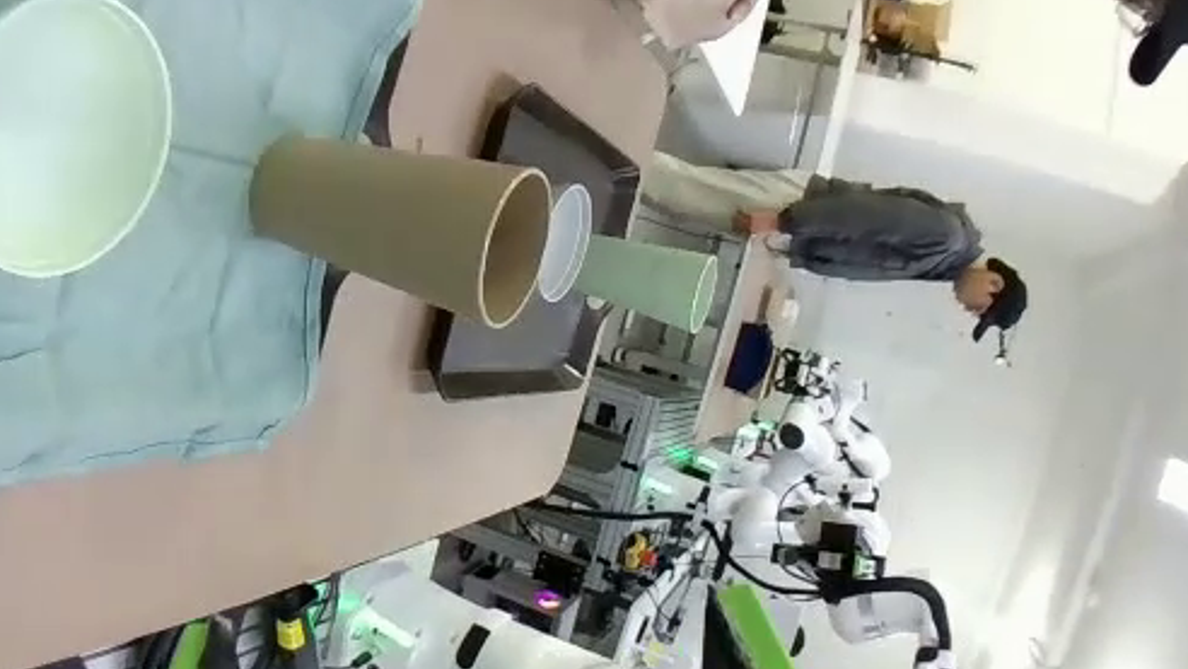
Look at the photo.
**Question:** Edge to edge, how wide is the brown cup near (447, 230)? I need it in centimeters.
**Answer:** 7.1 centimeters.

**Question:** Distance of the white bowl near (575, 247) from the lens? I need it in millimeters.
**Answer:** 870 millimeters.

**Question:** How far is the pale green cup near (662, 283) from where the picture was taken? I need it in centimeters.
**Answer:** 91.4 centimeters.

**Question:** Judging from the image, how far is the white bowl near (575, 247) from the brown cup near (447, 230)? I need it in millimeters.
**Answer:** 446 millimeters.

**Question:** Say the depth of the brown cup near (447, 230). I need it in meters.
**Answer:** 0.432 meters.

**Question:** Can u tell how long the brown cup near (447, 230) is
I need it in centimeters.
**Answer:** 17.2 centimeters.

